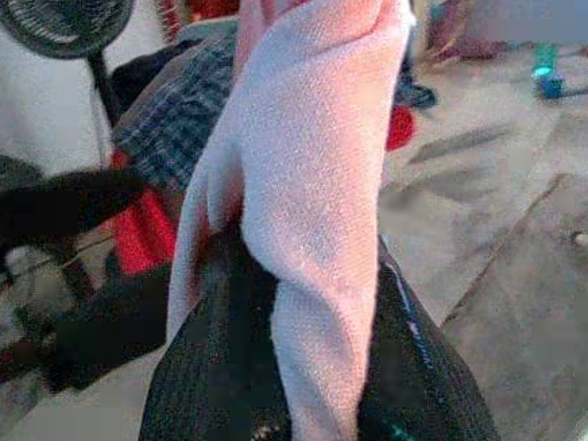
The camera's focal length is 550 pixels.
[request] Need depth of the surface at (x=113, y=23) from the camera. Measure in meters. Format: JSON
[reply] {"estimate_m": 0.901}
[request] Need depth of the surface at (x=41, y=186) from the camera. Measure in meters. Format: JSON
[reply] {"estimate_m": 0.197}
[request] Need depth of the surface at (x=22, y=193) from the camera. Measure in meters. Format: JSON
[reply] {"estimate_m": 0.188}
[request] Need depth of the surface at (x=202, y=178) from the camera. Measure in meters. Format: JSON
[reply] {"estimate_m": 0.081}
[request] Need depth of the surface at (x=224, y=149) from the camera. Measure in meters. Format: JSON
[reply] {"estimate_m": 0.071}
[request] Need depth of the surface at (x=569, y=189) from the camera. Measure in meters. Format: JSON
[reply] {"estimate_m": 1.321}
